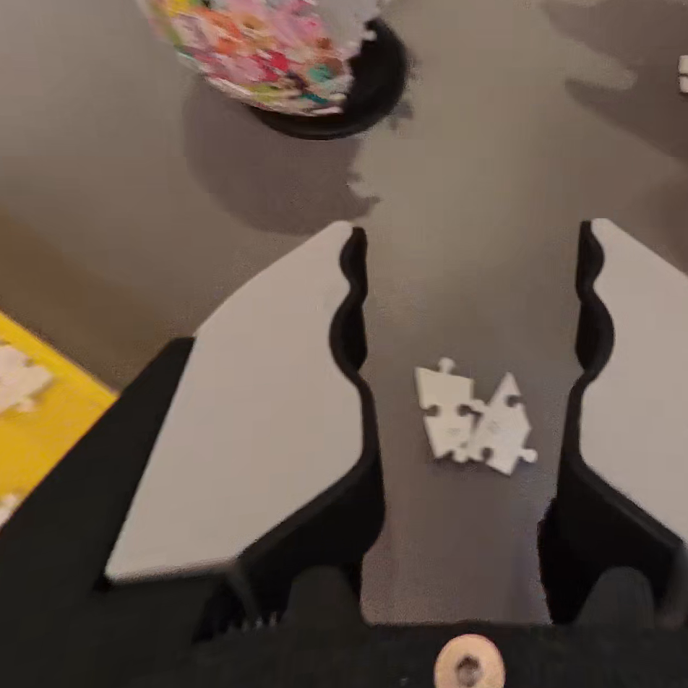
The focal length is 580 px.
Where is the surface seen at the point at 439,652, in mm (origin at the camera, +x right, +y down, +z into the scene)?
(9, 26, 54)

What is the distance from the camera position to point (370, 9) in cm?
26.1

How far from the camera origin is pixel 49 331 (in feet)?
0.983

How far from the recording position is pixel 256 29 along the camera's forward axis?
21.2 centimetres

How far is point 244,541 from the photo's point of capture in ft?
0.231

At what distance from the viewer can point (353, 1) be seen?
0.230 m

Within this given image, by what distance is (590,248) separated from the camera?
10.8cm

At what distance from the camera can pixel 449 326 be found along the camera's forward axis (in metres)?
0.272

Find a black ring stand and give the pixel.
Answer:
(363, 94)

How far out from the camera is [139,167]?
314 millimetres
